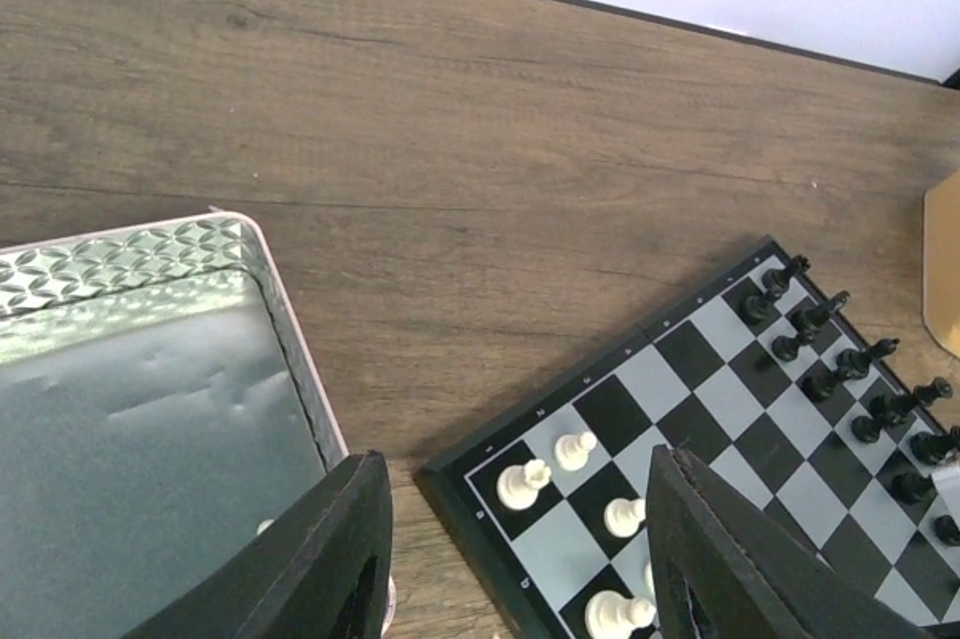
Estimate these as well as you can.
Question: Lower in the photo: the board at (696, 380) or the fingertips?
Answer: the fingertips

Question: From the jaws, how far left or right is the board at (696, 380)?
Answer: right by 3.7 inches

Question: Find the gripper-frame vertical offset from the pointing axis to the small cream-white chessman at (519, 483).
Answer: down by 4.8 inches

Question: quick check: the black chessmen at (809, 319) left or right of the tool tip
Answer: right

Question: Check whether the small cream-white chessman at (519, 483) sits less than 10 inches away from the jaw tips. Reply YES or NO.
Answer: YES

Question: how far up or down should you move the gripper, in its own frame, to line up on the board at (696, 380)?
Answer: down by 4.9 inches

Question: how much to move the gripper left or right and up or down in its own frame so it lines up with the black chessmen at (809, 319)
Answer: right by 6.9 inches, down by 4.7 inches

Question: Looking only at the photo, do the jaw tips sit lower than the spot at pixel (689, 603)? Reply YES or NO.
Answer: NO

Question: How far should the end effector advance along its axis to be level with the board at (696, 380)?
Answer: 8.0 inches

